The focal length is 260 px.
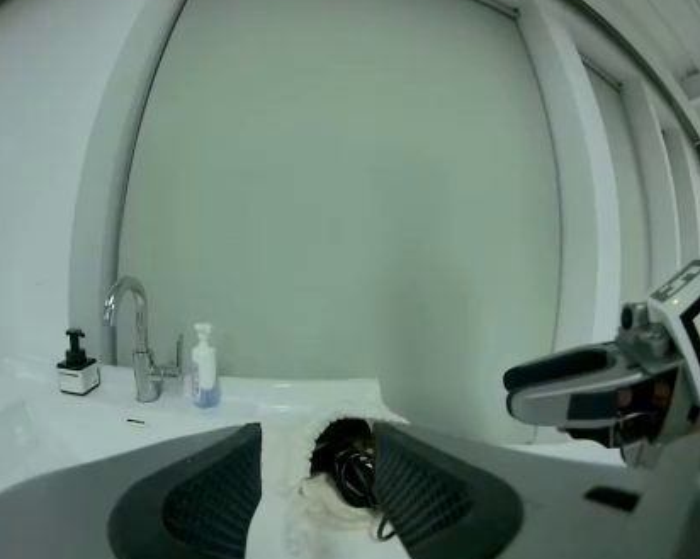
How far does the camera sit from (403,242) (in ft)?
2.513

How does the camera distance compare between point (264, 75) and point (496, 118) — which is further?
point (496, 118)

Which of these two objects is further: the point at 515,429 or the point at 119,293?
the point at 515,429

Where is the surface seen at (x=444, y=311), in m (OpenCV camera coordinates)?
(0.299, 0.099, 0.790)

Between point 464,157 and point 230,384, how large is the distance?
3.264ft

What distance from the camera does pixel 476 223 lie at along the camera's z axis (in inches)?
32.55

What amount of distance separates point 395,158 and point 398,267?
1.125 feet

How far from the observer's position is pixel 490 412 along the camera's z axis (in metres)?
0.835

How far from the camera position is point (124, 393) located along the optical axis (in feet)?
1.346

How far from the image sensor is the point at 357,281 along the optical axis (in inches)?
28.90

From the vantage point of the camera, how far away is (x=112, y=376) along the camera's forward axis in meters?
0.436

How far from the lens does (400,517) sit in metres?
0.068

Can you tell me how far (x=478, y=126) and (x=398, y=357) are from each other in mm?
879

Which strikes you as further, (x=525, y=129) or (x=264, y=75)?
(x=525, y=129)

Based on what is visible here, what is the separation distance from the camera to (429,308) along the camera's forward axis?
77.9 cm

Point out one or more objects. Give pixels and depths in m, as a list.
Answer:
- hair dryer (354, 468): 0.269 m

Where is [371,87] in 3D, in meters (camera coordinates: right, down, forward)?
(0.084, -0.650, 0.769)

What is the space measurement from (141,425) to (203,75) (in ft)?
3.399
